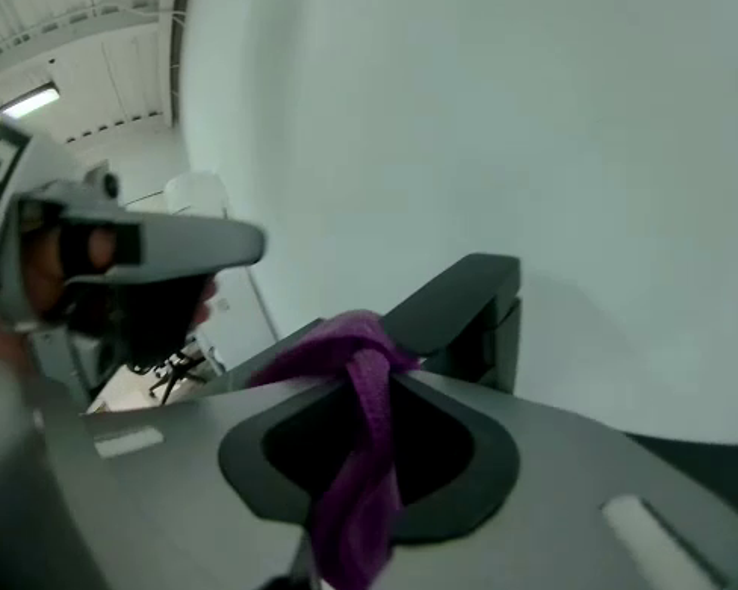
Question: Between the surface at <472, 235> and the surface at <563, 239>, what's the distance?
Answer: About 2.9 inches

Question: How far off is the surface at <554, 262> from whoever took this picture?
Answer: About 5.5 inches

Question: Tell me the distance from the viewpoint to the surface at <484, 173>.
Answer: About 5.7 inches

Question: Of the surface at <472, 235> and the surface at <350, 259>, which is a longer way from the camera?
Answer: The surface at <350, 259>

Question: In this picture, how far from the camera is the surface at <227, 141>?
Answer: About 23.3 inches

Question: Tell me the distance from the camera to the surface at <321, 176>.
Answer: About 11.7 inches

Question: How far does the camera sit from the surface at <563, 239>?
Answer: About 5.0 inches

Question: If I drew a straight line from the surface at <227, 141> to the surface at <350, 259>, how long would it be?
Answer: About 26.8 inches

